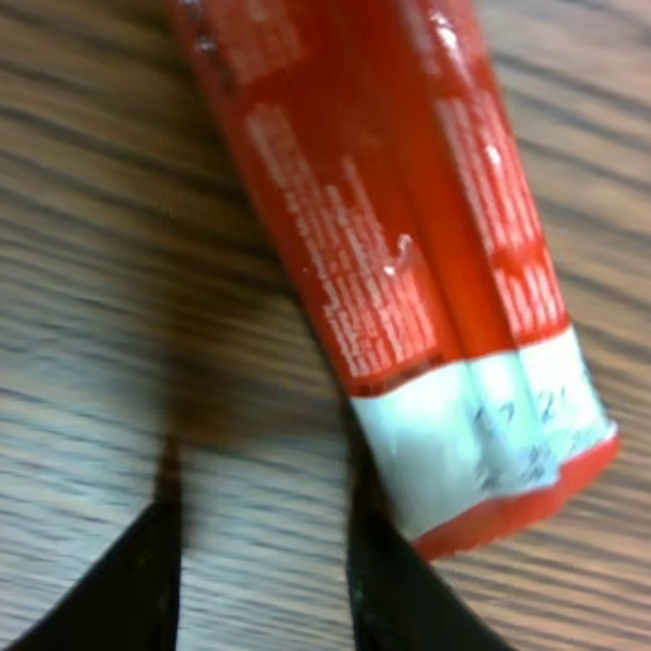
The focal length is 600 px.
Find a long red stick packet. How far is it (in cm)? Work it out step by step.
Position in the image: (344, 74)
Opposite edges: (293, 278), (524, 179)
Size in the image = sqrt((524 - 293)**2 + (278 - 179)**2) = 251 px
Real size ~ 3.1 cm
Depth = focal length * real size / size in the image = 600 * 3.1 / 251 = 7.4 cm
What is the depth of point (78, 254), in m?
0.08
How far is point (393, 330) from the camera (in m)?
0.08
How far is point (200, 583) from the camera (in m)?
0.10
